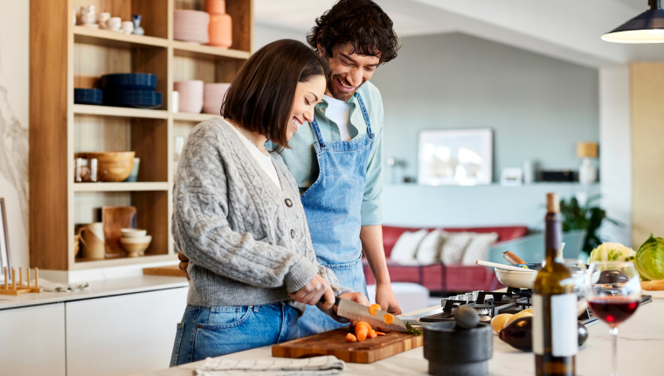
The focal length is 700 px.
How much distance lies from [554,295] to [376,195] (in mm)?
1195

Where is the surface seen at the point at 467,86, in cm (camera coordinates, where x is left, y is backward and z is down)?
(-168, -865, -126)

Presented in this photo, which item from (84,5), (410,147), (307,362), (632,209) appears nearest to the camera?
(307,362)

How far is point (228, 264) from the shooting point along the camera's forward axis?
1414mm

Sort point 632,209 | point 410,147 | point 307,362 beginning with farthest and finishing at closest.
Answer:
1. point 410,147
2. point 632,209
3. point 307,362

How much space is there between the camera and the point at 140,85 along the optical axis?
10.4ft

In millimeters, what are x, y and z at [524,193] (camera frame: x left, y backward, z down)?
(-2228, -8109, 66)

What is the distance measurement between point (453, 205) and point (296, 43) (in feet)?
23.3

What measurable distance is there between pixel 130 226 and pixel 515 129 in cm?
590

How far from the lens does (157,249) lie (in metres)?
3.43

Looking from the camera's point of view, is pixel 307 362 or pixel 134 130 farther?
pixel 134 130

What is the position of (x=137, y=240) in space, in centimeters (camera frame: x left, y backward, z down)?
(91, -328, 24)

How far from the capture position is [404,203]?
8.91 meters

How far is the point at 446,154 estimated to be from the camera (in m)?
8.70

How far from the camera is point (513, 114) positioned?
8.34 m

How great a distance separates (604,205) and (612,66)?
1503 mm

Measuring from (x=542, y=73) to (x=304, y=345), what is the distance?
293 inches

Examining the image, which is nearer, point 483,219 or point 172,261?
point 172,261

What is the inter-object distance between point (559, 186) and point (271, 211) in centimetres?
696

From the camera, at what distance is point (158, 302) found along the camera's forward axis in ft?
9.62

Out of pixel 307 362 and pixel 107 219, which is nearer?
pixel 307 362

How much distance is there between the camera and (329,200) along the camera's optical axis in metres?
1.96

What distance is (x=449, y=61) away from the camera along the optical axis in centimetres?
879
